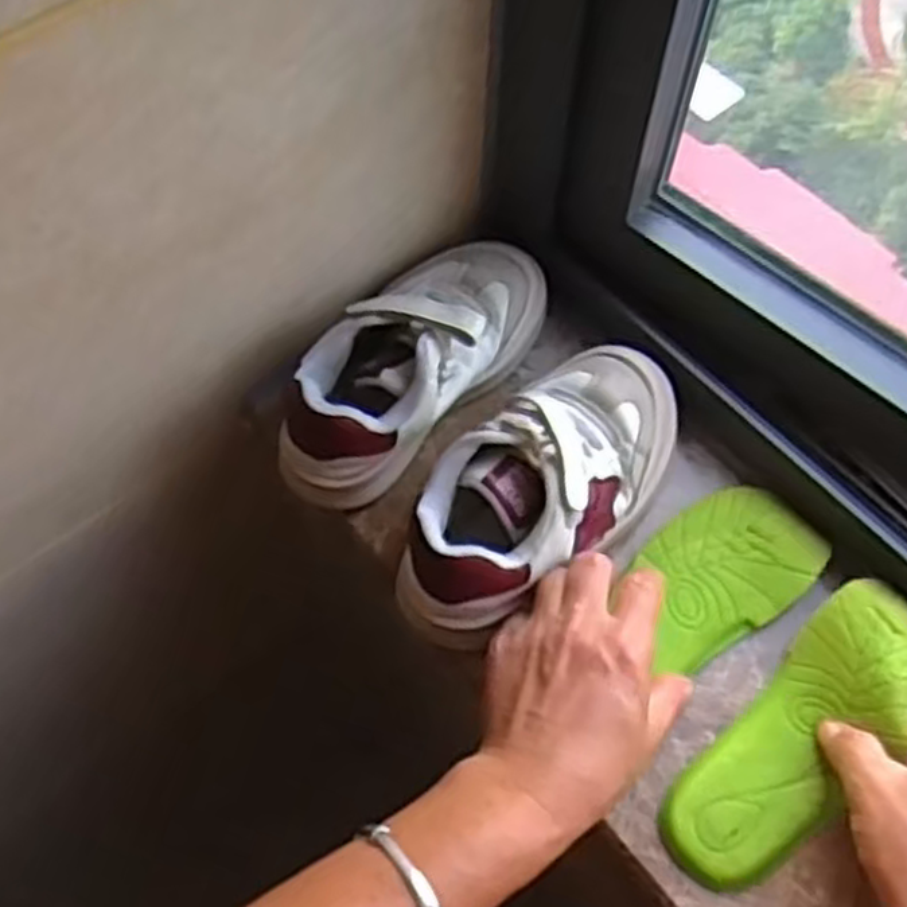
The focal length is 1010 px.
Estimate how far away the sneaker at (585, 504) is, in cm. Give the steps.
Edges: (396, 597), (673, 387)
Physical span across the line of sight ~ 18.2 cm
Apparent span = sqrt((673 - 396)**2 + (597 - 387)**2) = 348 px
Depth = focal length * physical span / apparent span = 1010 * 18.2 / 348 = 52.8 cm
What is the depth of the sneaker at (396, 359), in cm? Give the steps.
Edges: (285, 480), (523, 251)
Physical span across the line of sight ~ 18.6 cm
Apparent span = sqrt((523 - 285)**2 + (480 - 251)**2) = 330 px
Depth = focal length * physical span / apparent span = 1010 * 18.6 / 330 = 56.9 cm
